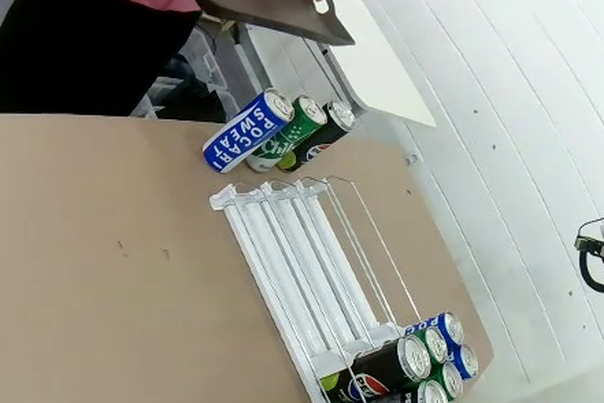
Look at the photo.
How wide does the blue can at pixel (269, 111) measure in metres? about 0.049 m
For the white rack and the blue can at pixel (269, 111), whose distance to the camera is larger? the white rack
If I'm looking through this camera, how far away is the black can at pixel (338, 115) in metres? about 0.710 m
